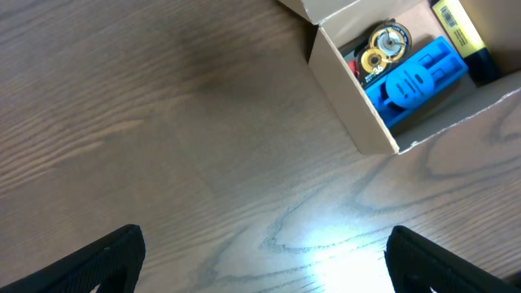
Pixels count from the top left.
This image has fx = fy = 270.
Question: The box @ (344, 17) is on the left or the right of the end effector? Tell me briefly.
Answer: That's right.

Question: Sideways, where's the yellow highlighter compared to the fingertips? Tell me briefly.
Answer: Approximately 23.6 cm to the right.

Question: Along the tool's pointing axis, how far past the tip is the box? Tell me briefly.
Answer: 20.9 cm forward.

Question: How far to go forward till I'm level with the yellow highlighter? Tell me briefly.
Answer: Around 26.3 cm to go.

Question: In camera terms, does the TCP go up or down to point at the yellow highlighter? Tell me briefly.
Answer: It's up.

